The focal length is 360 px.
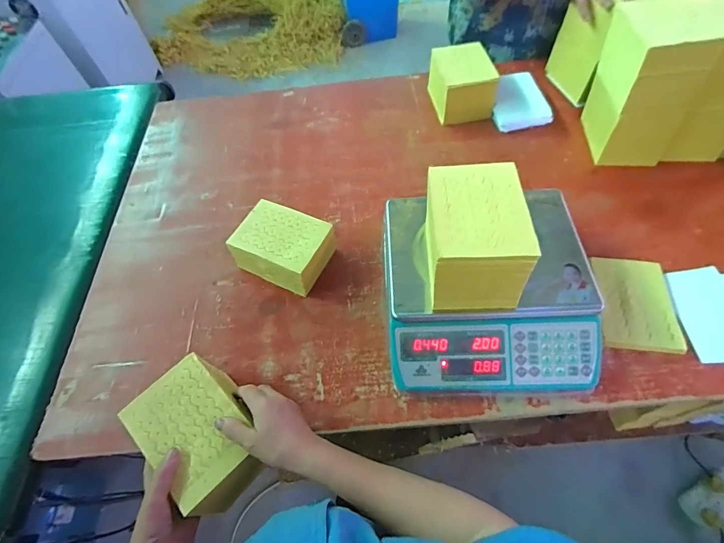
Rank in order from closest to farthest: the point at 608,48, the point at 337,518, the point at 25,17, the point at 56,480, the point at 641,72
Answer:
the point at 337,518 → the point at 641,72 → the point at 608,48 → the point at 56,480 → the point at 25,17

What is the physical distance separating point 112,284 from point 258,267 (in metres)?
0.312

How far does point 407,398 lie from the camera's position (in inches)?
22.19

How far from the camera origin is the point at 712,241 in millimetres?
656

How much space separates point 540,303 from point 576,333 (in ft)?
0.222

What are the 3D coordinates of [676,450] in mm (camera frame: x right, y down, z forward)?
(1047, 596, 1209)

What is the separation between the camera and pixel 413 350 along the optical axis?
0.537 metres

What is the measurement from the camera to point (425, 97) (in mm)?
944

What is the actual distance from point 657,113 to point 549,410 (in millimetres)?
591

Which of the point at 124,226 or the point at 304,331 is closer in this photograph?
the point at 304,331

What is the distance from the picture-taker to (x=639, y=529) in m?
1.126

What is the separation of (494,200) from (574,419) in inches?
30.70

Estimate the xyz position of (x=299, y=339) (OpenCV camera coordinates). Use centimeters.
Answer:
(-10.9, 11.8, 62.8)

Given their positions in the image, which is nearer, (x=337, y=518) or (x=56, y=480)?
(x=337, y=518)

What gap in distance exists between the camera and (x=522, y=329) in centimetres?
52.3

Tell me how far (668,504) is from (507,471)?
0.494 metres

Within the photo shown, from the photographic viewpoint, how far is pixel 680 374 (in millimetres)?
541

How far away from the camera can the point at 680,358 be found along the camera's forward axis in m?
0.554

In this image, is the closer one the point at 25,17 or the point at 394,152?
the point at 394,152

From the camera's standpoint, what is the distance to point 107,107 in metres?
1.047

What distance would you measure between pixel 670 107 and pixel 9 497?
1.279 m

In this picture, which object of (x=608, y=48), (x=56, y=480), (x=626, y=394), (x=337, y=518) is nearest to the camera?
(x=337, y=518)

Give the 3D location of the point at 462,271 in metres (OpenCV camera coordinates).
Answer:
(0.127, 0.000, 0.462)
